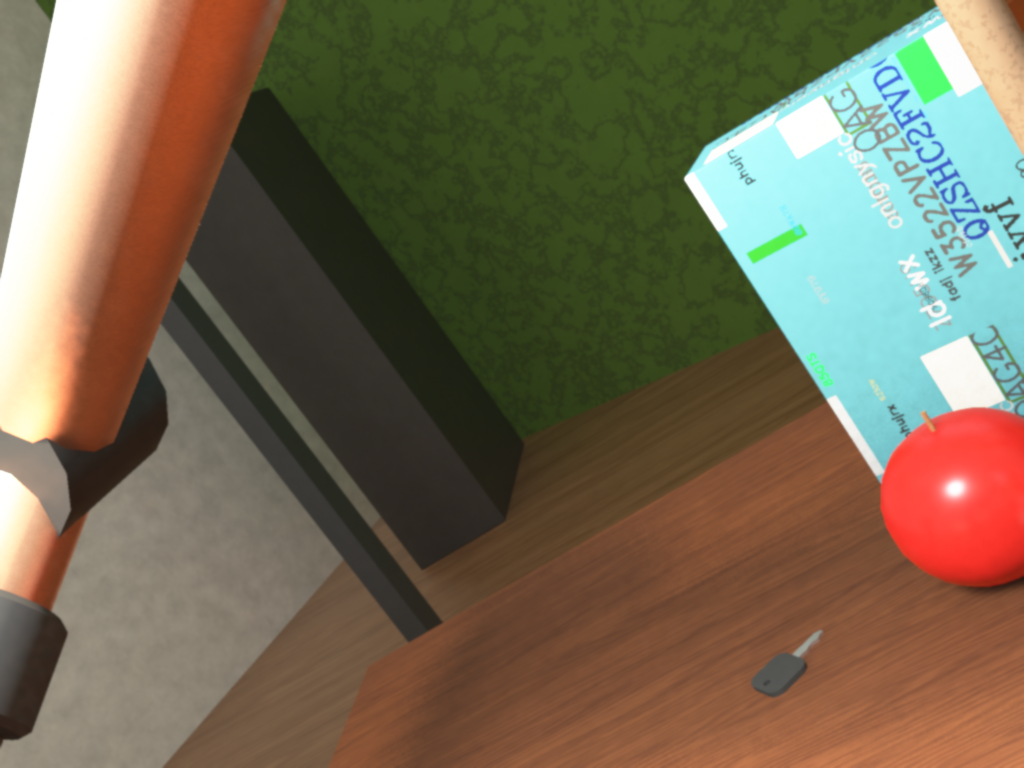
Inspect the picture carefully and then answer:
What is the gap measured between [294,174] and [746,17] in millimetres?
1313

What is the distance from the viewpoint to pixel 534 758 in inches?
26.86

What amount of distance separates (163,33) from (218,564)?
3.596m

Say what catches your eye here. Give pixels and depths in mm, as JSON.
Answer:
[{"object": "key", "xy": [784, 669], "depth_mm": 600}]

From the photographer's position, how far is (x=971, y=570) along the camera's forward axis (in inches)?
20.98

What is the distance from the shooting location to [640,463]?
311.7 centimetres

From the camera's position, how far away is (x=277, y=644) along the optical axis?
3704mm

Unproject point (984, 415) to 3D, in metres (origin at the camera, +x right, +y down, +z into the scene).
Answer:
(0.213, 0.014, 0.544)

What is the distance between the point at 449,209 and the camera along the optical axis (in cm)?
366.7

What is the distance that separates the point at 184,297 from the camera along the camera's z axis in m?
1.466

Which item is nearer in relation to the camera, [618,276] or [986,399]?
[986,399]

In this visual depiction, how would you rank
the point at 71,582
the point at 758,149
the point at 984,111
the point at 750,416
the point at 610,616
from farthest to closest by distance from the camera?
the point at 71,582
the point at 750,416
the point at 610,616
the point at 758,149
the point at 984,111

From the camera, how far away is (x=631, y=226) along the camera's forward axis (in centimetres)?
342.3

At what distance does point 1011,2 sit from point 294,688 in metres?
2.404

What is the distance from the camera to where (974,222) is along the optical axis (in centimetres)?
60.5

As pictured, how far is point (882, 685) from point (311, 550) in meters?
3.577

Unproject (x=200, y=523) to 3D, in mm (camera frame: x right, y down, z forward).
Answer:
(-964, 432, 3728)

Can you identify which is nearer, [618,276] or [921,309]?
[921,309]
